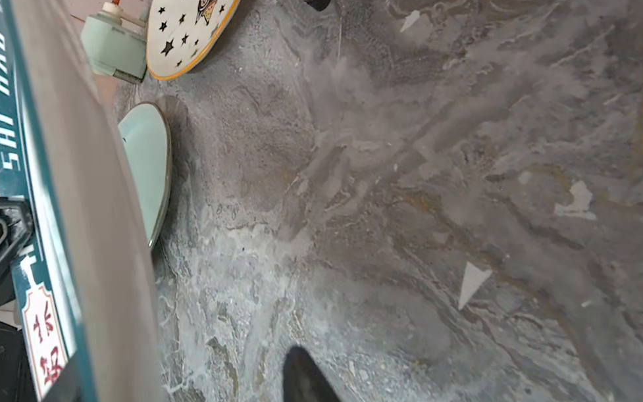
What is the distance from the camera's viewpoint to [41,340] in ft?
0.62

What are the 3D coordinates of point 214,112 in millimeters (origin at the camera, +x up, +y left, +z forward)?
(74, 96, 387)

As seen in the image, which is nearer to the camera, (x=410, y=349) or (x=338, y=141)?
(x=410, y=349)

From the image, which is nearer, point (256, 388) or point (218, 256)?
point (256, 388)

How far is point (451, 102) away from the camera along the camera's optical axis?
240 mm

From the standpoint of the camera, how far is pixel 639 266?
0.619ft

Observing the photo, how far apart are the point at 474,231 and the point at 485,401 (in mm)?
61

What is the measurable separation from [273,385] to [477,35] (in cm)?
21.3

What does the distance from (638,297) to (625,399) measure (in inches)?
1.20

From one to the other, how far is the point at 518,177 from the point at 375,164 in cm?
6.9

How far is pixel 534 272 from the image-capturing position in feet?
0.68

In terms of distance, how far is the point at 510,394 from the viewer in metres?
0.21

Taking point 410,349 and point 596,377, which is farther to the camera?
point 410,349

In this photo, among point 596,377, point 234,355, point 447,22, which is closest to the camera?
point 596,377

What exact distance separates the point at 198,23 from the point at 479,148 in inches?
12.17

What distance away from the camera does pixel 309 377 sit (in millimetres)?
89

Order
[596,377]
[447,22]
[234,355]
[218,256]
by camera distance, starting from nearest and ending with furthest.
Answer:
[596,377] < [447,22] < [234,355] < [218,256]

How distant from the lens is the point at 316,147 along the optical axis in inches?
11.61

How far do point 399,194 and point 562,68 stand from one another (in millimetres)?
85

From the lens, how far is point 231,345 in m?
0.32

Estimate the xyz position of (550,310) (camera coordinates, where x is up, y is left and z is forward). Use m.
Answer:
(-0.034, -0.078, 0.203)

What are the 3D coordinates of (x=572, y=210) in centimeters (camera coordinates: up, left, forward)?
(0.0, -8.7, 20.2)

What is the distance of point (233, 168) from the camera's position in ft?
1.16
